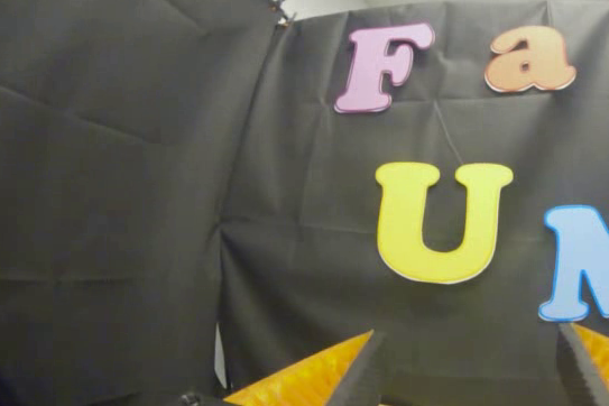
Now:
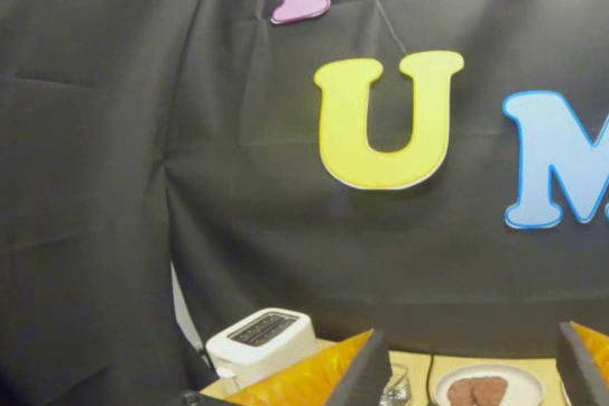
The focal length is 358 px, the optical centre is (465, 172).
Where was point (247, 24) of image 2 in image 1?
[310, 106]
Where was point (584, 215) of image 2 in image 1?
[608, 312]
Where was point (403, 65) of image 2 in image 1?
[458, 174]
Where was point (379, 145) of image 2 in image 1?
[433, 244]
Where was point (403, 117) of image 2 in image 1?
[456, 222]
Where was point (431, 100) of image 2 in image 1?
[482, 209]
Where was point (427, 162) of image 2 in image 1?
[475, 263]
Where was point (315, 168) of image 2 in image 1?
[372, 257]
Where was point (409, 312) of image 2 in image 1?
[446, 383]
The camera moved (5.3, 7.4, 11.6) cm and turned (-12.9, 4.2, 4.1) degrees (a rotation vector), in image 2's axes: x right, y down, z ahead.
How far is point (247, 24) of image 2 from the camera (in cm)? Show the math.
Same point in image 1: (310, 106)
Lens distortion: too large to triangulate
Depth by eye: about 85.8 cm
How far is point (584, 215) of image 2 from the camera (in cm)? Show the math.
Same point in image 1: (608, 312)
Lens distortion: too large to triangulate
Depth by eye: about 72.8 cm
